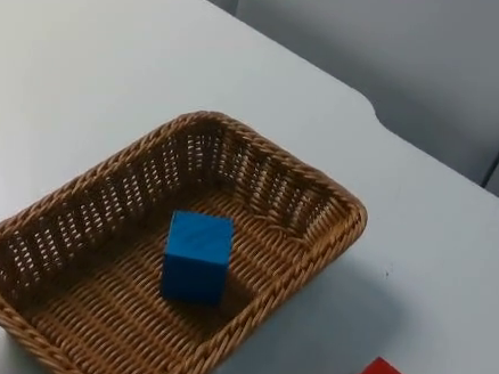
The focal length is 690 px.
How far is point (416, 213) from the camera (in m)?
0.67
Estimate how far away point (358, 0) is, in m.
0.78
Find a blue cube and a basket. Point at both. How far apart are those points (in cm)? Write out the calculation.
Blue cube: at (198, 249), depth: about 53.1 cm
Basket: at (66, 274), depth: about 58.0 cm
Offset in the image plane: about 10.9 cm
Depth offset = 58.0 - 53.1 = 4.9 cm
Straight-line distance = sqrt(offset in the image plane^2 + depth offset^2) = sqrt(10.9^2 + 4.9^2) = 12.0 cm
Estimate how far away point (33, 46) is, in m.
0.81
